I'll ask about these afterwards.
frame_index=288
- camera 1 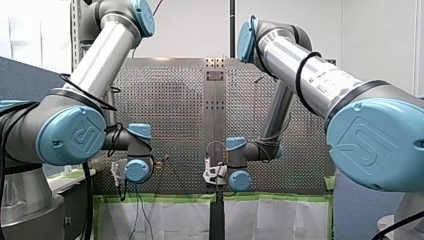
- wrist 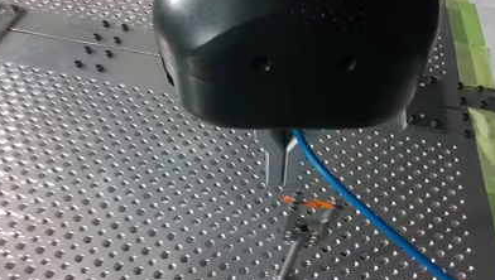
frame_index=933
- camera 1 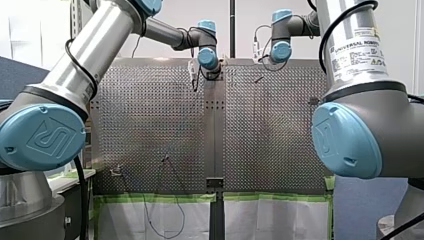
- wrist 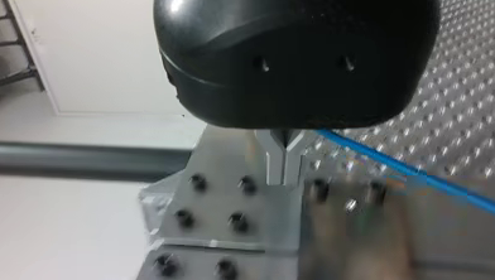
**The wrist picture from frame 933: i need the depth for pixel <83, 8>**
Maybe 139.6 cm.

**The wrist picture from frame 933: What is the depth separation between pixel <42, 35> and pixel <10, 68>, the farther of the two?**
Roughly 34.1 cm.

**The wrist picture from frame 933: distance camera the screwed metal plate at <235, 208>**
21.4 cm.

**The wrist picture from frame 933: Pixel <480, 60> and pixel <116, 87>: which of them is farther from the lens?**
I think pixel <116, 87>.

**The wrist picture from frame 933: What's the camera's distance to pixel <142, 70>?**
Close to 150.8 cm.

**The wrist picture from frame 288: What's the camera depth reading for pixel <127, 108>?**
Somewhere near 49.4 cm.

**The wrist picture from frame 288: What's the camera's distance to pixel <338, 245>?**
Looks like 39.7 cm.

